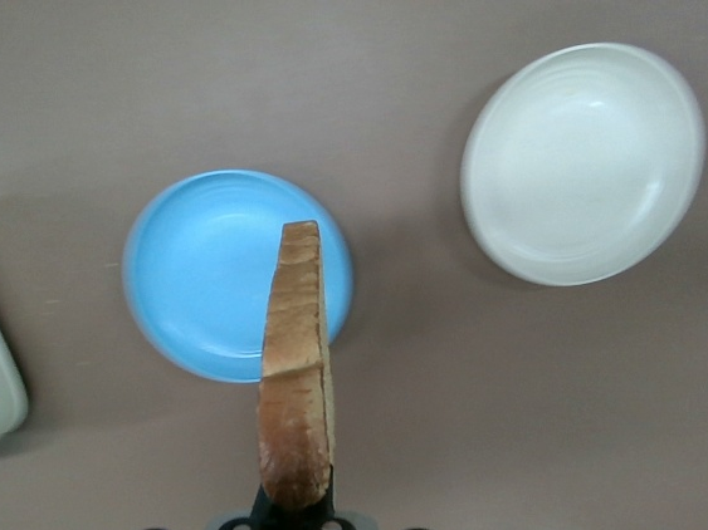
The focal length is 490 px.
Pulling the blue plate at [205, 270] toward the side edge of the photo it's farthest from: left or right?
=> right
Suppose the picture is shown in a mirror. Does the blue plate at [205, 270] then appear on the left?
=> no
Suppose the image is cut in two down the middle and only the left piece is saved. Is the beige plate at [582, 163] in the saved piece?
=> no
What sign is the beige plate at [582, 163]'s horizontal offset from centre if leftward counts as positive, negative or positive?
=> negative
